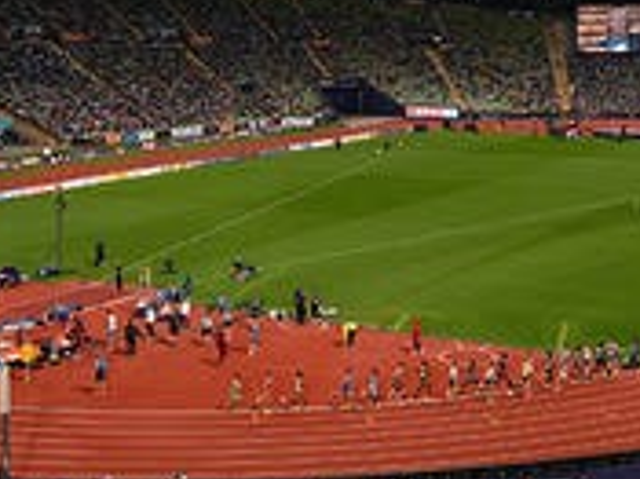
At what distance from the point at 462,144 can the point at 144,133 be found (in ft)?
59.6

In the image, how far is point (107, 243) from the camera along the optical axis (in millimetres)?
46604

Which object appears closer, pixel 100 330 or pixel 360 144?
pixel 100 330

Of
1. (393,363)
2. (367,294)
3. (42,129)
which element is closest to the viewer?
(393,363)

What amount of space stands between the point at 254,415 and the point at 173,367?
13.3ft

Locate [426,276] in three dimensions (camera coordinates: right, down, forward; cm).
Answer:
(322, 108, 4127)

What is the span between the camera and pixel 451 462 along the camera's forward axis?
25.8 m

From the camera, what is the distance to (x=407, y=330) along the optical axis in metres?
34.6

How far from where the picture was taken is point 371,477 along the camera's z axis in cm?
2289

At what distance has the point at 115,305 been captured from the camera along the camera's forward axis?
37452mm

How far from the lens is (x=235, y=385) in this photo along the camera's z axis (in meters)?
29.1

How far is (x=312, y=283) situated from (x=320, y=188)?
62.8 feet

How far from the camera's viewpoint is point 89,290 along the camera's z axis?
3963 centimetres

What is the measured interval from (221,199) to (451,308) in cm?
2111

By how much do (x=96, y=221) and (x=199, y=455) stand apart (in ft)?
85.9

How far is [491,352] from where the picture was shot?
32.3m

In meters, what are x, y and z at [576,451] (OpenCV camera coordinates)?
(4.85, 3.99, 25.93)

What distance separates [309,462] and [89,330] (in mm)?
10723

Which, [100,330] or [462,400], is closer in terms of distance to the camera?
[462,400]

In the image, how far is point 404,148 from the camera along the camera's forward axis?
75.5 m

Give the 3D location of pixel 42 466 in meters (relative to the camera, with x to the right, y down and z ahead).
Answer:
(-5.07, 4.13, 25.50)

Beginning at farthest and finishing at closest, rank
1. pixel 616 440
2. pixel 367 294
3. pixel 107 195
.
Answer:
pixel 107 195
pixel 367 294
pixel 616 440

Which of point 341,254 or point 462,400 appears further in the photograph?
point 341,254
